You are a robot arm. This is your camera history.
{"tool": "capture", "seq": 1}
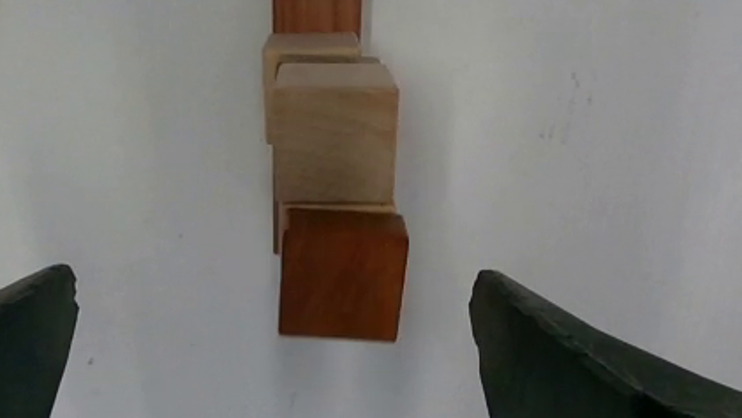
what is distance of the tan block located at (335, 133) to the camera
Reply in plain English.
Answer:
The tan block located at (335, 133) appears at a camera distance of 0.17 meters.
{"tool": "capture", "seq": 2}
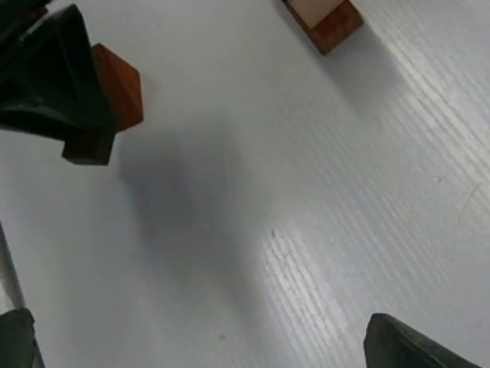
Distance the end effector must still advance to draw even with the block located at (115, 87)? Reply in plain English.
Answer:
The gripper's remaining advance to be level with the block located at (115, 87) is 0.26 meters.
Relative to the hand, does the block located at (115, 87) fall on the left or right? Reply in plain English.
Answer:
To grasp the block located at (115, 87), the jaws have to slide left.
